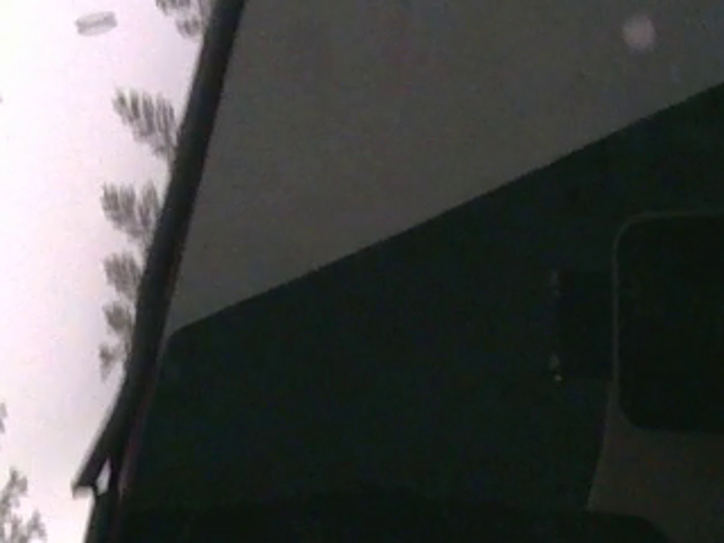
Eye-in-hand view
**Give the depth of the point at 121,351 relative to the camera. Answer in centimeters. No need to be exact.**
~12 centimeters.

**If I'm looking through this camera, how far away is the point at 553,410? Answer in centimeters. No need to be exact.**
~10 centimeters.

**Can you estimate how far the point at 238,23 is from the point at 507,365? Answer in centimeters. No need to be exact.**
~5 centimeters.

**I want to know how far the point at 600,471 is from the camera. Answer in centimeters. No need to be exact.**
~9 centimeters.

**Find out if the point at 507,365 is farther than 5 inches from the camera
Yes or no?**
No.

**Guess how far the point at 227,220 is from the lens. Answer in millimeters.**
~106 millimeters.

